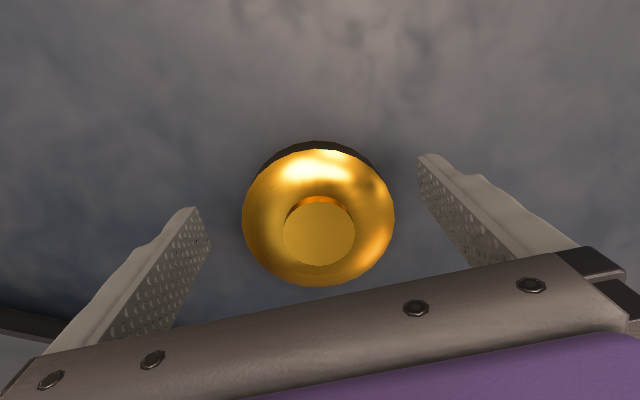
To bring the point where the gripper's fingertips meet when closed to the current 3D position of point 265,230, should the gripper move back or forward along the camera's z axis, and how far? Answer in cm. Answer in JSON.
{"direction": "forward", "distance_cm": 2.4}

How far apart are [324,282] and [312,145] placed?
0.09 m

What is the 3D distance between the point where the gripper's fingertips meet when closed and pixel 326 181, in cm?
2.0

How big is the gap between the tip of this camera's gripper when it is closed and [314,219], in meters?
0.02

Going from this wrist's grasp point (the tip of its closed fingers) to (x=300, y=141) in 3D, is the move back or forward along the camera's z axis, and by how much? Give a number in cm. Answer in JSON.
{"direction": "forward", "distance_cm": 3.1}

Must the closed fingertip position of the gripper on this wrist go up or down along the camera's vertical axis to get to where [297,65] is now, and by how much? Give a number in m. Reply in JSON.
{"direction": "up", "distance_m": 0.075}

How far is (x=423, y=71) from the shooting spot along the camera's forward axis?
0.20 m

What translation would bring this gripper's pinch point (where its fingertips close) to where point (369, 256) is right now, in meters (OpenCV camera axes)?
(0.035, 0.032, 0.033)

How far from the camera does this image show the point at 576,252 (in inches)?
3.34

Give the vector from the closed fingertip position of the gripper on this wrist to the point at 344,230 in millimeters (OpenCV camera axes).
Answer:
(19, 15, 16)

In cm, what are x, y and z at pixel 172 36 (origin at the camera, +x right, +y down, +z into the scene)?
(-7.8, -8.6, 19.4)

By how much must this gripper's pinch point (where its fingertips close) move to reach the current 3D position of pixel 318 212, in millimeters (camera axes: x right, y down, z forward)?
(4, 5, 12)

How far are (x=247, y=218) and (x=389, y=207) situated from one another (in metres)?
0.08

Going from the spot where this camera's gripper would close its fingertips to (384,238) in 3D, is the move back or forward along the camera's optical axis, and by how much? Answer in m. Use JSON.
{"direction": "forward", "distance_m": 0.031}

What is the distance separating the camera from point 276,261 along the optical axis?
21.8 centimetres

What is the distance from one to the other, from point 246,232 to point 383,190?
0.272ft

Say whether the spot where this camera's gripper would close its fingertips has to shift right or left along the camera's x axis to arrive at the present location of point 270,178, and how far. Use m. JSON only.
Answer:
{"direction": "left", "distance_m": 0.022}

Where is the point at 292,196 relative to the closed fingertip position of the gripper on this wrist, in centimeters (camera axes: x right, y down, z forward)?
(-1.0, -0.4, 1.7)

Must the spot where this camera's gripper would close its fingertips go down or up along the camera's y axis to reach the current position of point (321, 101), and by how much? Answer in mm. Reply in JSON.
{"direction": "up", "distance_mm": 58}

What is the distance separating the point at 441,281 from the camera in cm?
7.2
